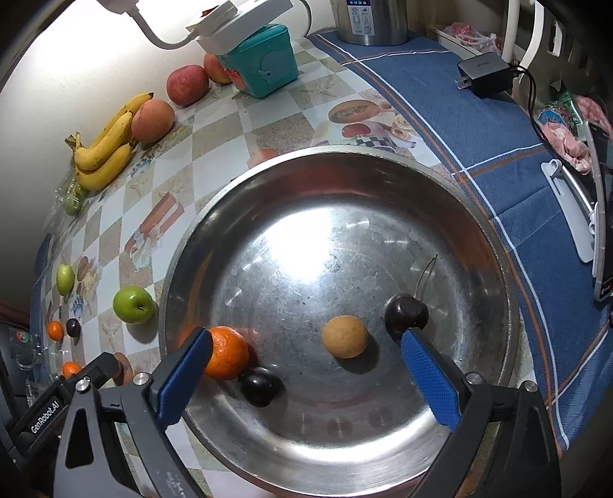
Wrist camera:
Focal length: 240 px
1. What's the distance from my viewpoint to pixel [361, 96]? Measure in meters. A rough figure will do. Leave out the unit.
0.20
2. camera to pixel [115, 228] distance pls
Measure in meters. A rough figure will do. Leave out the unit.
0.25
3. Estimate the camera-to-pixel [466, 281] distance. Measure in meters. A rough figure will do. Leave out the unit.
0.13
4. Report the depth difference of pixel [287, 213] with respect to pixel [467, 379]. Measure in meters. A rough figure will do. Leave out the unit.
0.12
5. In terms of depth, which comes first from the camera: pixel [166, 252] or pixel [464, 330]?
pixel [464, 330]
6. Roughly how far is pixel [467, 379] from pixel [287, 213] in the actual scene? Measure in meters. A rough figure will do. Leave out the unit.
0.16
